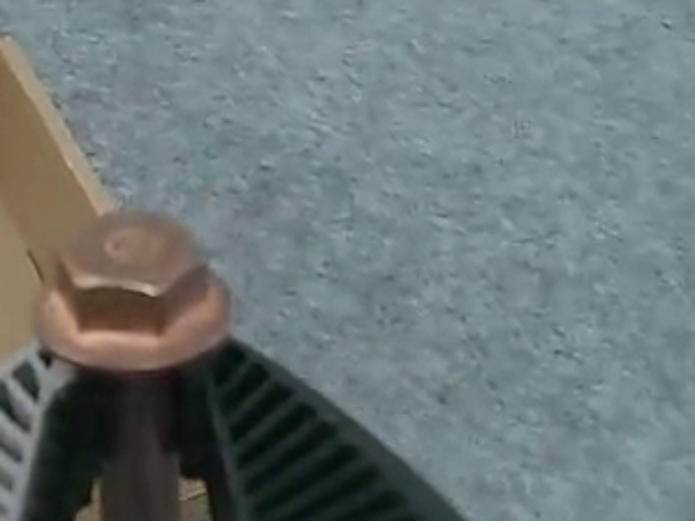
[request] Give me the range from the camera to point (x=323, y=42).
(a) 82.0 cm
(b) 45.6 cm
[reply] (b)
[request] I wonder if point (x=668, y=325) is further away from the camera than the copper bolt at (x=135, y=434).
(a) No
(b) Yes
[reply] (b)
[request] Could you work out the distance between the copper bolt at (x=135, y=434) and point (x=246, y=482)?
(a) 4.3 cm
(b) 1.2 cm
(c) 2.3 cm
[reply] (c)
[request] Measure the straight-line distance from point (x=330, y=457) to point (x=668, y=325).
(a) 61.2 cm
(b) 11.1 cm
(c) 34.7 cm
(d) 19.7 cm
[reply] (c)
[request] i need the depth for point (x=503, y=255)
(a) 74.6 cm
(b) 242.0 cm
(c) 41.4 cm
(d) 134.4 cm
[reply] (c)
